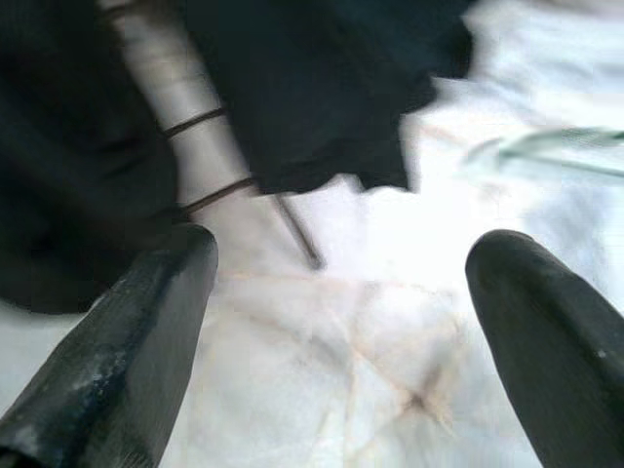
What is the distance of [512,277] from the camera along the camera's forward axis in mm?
83

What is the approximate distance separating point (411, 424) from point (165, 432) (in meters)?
0.696

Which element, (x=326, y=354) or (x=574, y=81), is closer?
(x=326, y=354)

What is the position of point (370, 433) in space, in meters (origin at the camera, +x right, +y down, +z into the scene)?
(0.101, 0.344, 0.677)

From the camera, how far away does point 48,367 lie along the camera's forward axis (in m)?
0.061

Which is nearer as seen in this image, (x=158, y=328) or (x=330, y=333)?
(x=158, y=328)

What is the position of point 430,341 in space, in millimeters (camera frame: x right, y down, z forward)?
(222, 199, 733)

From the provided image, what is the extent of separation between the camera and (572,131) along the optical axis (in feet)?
2.926

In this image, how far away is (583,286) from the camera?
0.072 m

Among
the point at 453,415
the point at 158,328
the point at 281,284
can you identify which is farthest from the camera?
the point at 281,284

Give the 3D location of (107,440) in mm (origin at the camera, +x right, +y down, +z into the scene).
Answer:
(-33, 33, 62)

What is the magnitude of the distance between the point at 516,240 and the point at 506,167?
893 mm

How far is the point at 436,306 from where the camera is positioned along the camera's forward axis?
0.761 meters

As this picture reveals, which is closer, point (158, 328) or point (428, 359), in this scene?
point (158, 328)

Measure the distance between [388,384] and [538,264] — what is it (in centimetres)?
68.6

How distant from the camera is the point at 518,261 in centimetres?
8.5

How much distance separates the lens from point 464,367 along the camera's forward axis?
70.3cm

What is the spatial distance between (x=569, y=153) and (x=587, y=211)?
0.145m

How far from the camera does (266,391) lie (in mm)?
732

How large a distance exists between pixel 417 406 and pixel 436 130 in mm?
630

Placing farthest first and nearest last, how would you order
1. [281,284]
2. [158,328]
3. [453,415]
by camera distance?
1. [281,284]
2. [453,415]
3. [158,328]

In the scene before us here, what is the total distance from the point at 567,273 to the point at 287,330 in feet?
2.408

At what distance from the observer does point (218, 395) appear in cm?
74.4
